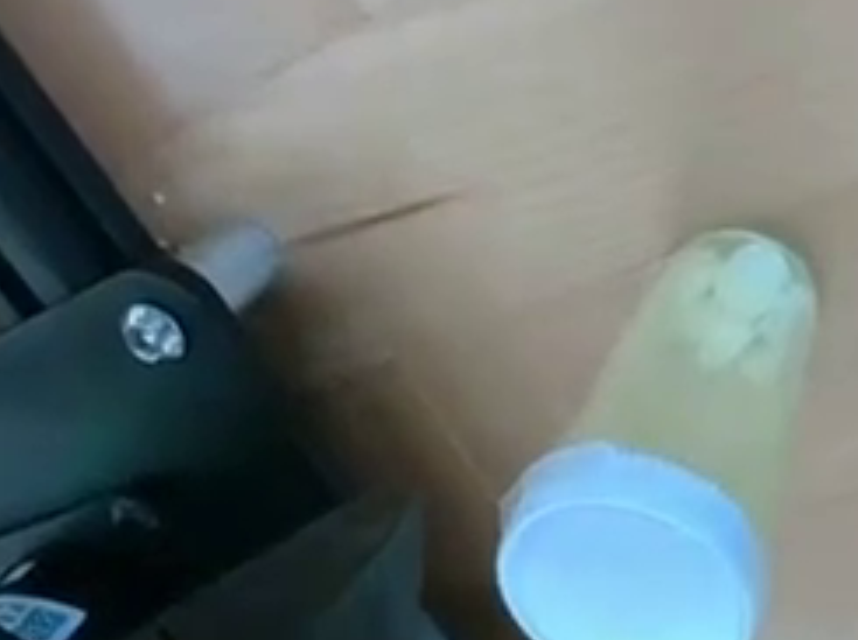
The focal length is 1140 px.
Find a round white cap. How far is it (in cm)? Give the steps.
Location: (632, 575)
Edge pixels: (501, 537), (763, 603)
Span in pixels = √((763 - 501)² + (603 - 537)²) = 270 px
True span ≈ 2.7 cm
Distance from the camera = focal length · true span / span in pixels = 1140 · 2.7 / 270 = 11.4 cm
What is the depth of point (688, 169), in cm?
15.7
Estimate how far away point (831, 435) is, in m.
0.17
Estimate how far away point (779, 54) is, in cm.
14.4
